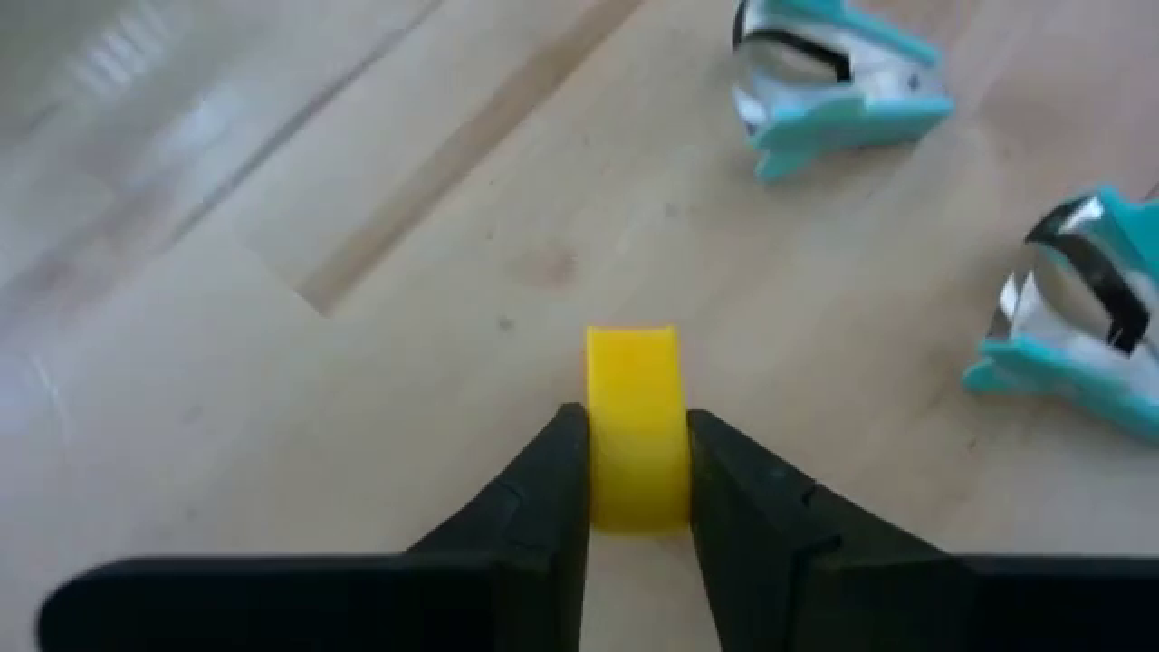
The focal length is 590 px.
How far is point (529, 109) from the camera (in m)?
0.161
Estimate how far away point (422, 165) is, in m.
0.156
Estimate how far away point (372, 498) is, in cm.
13.2
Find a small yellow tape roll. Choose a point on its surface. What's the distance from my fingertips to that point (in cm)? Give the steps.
Where the fingertips would meet: at (639, 434), depth ≈ 11.0 cm
Small yellow tape roll: at (632, 408), depth ≈ 10.9 cm
Ahead = object depth - fingertip depth = 10.9 - 11.0 = -0.1 cm
Right of the fingertips ≈ -0.1 cm
Down from the fingertips ≈ -0.5 cm
Straight-line distance = √(ahead² + right² + down²) = √((-0.1)² + (-0.1)² + (-0.5)²) = 0.5 cm
